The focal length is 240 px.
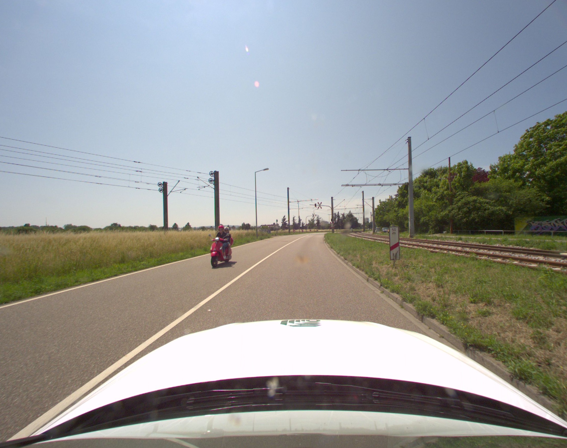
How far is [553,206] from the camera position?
27.4 metres

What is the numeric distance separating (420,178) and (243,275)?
49488mm

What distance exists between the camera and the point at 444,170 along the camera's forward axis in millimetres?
47317

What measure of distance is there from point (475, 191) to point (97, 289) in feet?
120

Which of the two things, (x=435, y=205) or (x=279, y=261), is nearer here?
(x=279, y=261)

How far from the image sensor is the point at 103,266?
9.96m

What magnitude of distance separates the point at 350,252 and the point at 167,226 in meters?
26.0

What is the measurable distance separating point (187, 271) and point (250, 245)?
1175 centimetres

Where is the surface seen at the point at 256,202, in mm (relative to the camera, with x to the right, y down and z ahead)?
(-3294, -2601, 30333)

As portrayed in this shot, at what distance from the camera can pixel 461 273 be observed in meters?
4.87

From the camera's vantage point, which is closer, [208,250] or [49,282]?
[49,282]

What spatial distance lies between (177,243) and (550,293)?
15.8m

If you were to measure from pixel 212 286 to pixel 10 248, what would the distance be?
7.23 m

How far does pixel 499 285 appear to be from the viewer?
3810 millimetres

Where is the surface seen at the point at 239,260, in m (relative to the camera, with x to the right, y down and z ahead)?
(-2.04, 1.69, 11.55)

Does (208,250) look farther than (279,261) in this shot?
Yes

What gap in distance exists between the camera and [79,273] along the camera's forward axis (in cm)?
839

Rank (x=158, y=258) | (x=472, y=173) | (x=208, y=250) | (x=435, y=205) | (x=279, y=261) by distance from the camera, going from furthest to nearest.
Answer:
(x=435, y=205), (x=472, y=173), (x=208, y=250), (x=158, y=258), (x=279, y=261)

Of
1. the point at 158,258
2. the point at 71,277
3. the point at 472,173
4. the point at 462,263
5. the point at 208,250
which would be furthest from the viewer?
the point at 472,173

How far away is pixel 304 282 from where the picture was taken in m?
6.72

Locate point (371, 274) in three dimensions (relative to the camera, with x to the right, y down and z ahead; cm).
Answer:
(253, 141, 681)

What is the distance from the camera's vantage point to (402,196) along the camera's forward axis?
4908 centimetres

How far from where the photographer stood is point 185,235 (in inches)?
733
